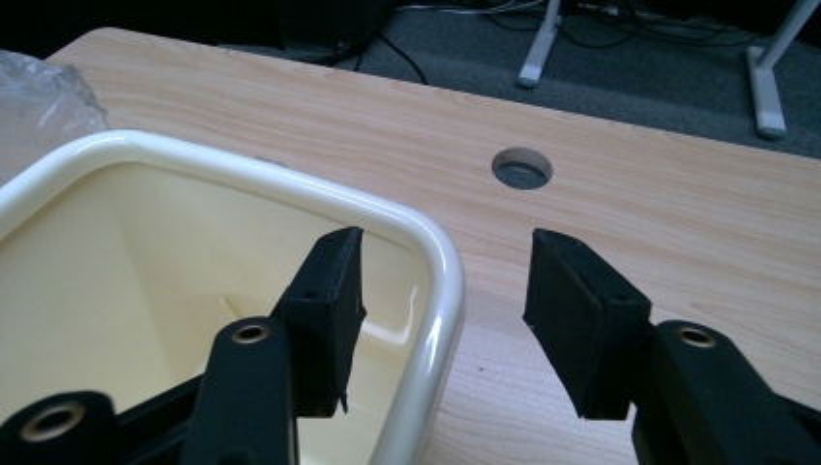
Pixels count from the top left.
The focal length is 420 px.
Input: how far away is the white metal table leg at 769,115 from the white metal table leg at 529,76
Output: about 74.7 cm
